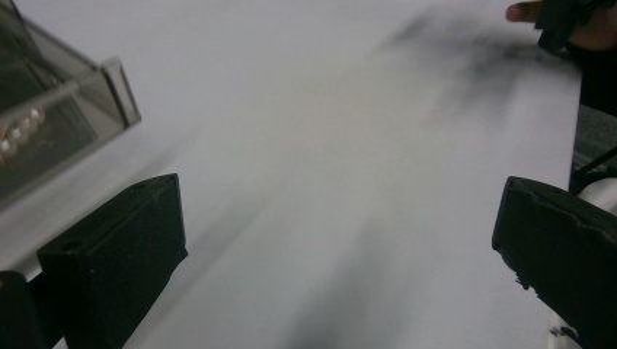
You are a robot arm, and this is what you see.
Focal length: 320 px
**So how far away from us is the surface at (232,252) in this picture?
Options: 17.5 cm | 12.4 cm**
17.5 cm

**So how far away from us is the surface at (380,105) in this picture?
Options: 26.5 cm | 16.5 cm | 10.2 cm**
26.5 cm

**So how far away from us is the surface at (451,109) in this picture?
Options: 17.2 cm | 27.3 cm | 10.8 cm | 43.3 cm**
27.3 cm

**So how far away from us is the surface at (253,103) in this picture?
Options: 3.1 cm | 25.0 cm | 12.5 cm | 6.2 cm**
25.0 cm

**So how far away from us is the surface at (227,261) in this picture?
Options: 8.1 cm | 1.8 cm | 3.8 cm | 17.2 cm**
17.2 cm

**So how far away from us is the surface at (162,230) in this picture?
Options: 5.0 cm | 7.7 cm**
7.7 cm

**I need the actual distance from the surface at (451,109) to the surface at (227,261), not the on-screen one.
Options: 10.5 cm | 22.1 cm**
22.1 cm

